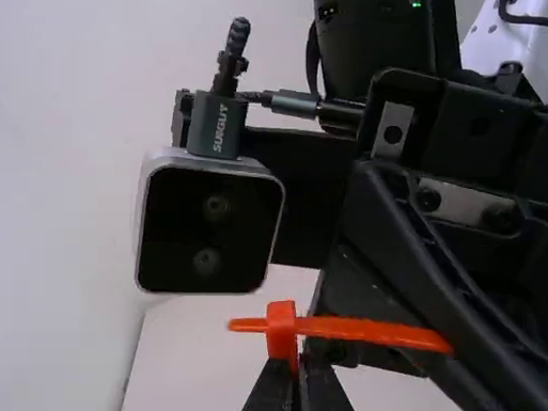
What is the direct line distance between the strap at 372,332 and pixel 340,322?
0.7 cm.
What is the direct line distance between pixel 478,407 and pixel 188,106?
12.3 cm.
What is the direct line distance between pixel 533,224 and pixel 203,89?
79.7 cm.
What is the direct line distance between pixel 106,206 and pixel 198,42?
38.8 cm.
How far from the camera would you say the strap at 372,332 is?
8.2 cm.
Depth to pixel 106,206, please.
89.7 cm.
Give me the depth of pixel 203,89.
84.0 cm.
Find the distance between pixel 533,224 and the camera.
10.8 cm.
